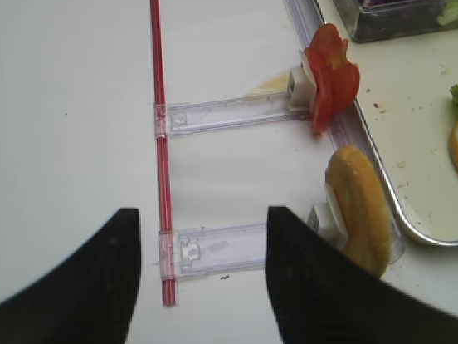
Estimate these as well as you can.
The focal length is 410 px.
the tray at [407, 140] offset from gripper (L/R)	right 188 millimetres
forward gripper travel left to the tray at [407, 140]	240 millimetres
